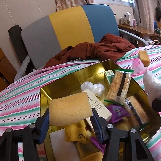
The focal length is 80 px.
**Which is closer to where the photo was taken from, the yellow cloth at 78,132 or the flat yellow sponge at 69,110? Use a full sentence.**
Of the yellow cloth at 78,132 and the flat yellow sponge at 69,110, the camera is closer to the flat yellow sponge.

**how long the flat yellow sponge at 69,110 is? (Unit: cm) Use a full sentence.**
Measured along its longest side, the flat yellow sponge at 69,110 is about 5.0 centimeters.

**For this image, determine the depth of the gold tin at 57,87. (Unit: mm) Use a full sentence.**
In camera coordinates, the gold tin at 57,87 has a depth of 298 millimeters.

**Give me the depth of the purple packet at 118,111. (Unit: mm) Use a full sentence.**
In camera coordinates, the purple packet at 118,111 has a depth of 163 millimeters.

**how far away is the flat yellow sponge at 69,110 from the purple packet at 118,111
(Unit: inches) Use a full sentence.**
A string stretched from the purple packet at 118,111 to the flat yellow sponge at 69,110 would measure 5.3 inches.

